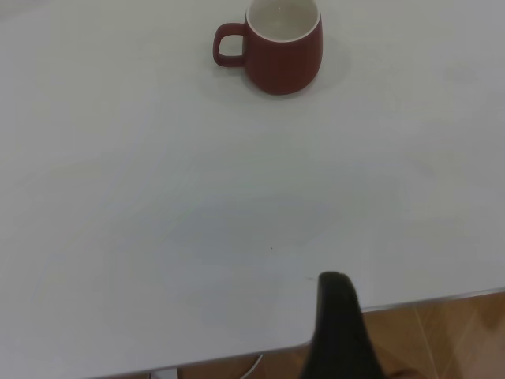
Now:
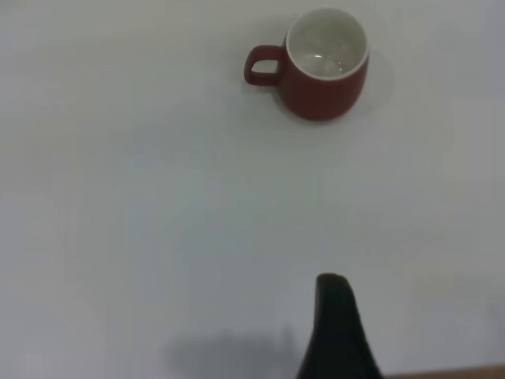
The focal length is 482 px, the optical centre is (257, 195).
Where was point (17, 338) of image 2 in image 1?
out of view
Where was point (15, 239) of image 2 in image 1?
out of view
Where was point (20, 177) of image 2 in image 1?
out of view
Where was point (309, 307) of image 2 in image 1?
on the gripper
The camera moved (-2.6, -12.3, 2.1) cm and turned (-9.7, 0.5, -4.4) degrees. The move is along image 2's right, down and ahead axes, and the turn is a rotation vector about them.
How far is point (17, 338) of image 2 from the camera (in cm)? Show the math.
Same point in image 1: out of view, so can't triangulate
Estimated depth ≈ 41.7 cm
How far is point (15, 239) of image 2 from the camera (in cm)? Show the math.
Same point in image 1: out of view, so can't triangulate
Estimated depth ≈ 44.0 cm
